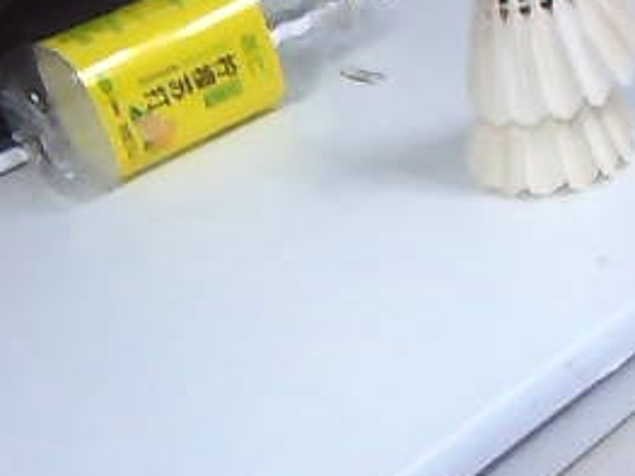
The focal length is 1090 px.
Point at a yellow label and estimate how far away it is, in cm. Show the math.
Location: (177, 66)
Opposite edges: (94, 104), (264, 23)
Apparent size = √((264 - 94)² + (104 - 23)²) = 188 px
Actual size ≈ 8.0 cm
Depth = focal length · actual size / apparent size = 1090 · 8.0 / 188 = 46.4 cm
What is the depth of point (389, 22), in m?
0.554
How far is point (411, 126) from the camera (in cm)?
44.8
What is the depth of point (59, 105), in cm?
44.0
